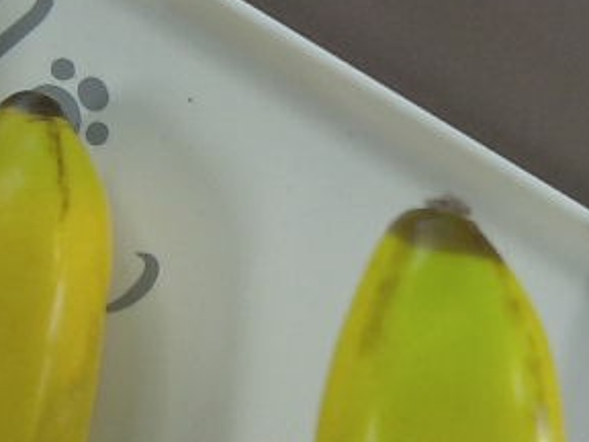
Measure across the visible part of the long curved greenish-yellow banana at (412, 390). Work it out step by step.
Physical span: about 3.2 cm
Edge pixels: (326, 390), (557, 390)
Span in the image = 557 - 326 = 231 px
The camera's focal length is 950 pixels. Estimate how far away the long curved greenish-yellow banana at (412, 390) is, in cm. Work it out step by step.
Depth = focal length * physical span / span in the image = 950 * 3.2 / 231 = 13.2 cm
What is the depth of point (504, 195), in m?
0.20
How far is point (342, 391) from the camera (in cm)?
13.4
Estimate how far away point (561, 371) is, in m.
0.20
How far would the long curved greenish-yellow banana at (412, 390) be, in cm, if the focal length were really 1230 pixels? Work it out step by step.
Depth = focal length * physical span / span in the image = 1230 * 3.2 / 231 = 17.0 cm
